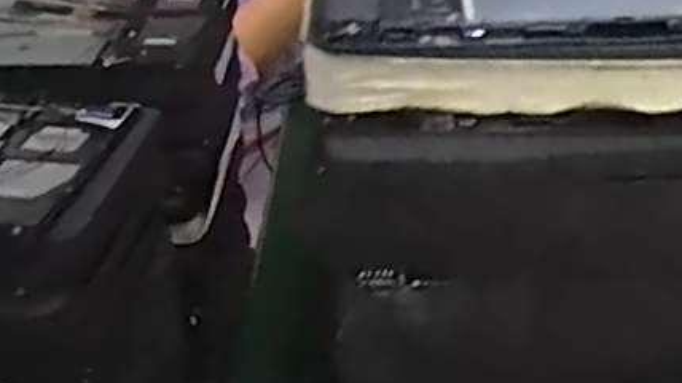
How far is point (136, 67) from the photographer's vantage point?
0.572 m

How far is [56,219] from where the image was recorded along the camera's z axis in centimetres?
39.4

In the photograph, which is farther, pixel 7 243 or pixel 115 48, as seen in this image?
pixel 115 48

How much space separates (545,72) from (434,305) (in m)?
0.109

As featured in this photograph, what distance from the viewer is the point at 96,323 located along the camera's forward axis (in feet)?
1.356

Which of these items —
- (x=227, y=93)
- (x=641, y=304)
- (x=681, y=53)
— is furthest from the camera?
(x=227, y=93)

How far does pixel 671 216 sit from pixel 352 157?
110 mm

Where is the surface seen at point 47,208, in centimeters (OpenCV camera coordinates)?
(-13.4, 0.8, 40.5)

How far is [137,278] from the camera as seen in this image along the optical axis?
484 millimetres

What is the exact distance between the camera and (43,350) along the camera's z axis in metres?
0.404

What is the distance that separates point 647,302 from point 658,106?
0.287ft

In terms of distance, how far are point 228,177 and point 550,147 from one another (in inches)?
16.58

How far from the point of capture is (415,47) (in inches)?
10.48

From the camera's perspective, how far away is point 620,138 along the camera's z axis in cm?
27.7

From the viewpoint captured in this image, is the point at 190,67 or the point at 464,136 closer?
the point at 464,136

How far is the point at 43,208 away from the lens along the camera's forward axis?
15.86 inches

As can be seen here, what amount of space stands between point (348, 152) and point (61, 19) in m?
0.413

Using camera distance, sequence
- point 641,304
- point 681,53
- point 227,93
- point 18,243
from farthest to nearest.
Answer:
point 227,93, point 18,243, point 641,304, point 681,53

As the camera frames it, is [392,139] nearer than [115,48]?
Yes

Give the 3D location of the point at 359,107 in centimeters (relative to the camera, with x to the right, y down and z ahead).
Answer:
(0.6, -2.6, 27.9)

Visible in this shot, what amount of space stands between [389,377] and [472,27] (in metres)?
0.169

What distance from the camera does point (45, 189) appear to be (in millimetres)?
426

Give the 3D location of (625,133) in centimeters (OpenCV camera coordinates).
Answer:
(8.8, -1.8, 27.6)
